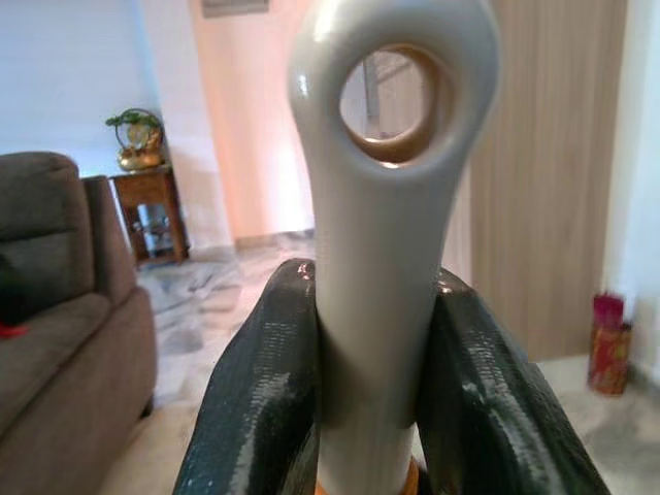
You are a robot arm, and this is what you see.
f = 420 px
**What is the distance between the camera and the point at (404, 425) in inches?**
3 in.

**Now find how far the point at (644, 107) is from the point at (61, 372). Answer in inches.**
62 in.

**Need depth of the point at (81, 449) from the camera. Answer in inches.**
36 in.

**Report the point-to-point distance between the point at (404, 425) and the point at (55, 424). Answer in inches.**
40 in.

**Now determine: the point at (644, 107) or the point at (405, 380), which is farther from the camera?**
The point at (644, 107).

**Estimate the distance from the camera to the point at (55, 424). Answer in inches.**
34 in.

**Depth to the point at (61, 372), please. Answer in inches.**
35 in.

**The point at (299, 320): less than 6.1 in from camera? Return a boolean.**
True

